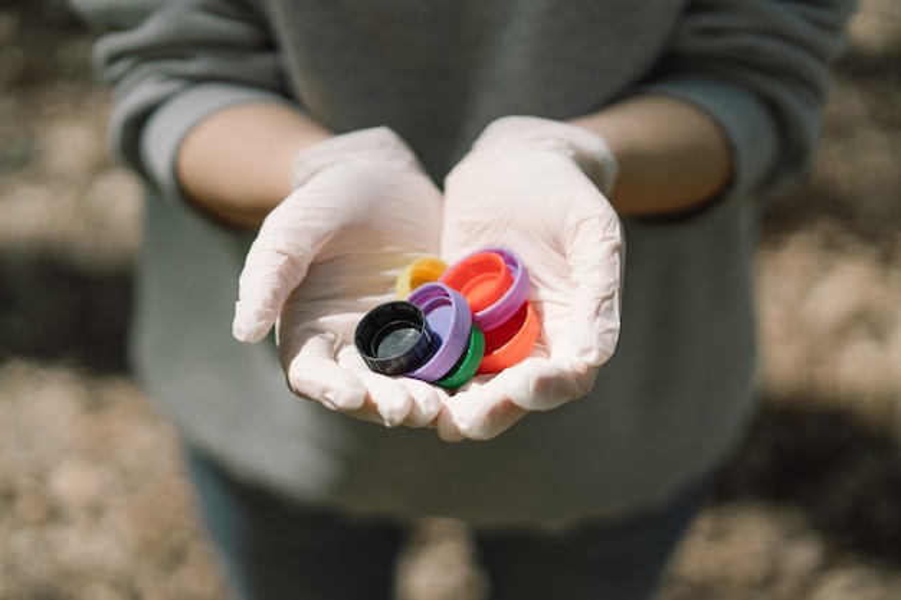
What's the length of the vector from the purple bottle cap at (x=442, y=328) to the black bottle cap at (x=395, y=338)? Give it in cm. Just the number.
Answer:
2.8
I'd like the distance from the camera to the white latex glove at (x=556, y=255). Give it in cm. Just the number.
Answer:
70.6
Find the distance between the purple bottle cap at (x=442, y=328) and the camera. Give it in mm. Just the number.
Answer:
727
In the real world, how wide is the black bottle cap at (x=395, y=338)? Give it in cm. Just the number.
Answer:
3.7
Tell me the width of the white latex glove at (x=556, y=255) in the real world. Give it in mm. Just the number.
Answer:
82
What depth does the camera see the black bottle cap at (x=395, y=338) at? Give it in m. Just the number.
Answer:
0.711
